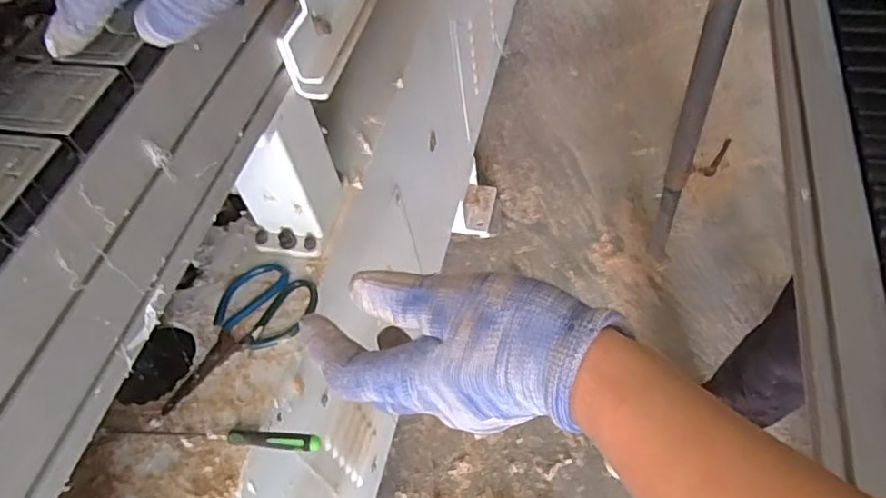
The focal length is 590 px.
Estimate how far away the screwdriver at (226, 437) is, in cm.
56.2
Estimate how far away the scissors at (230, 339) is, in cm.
62.2
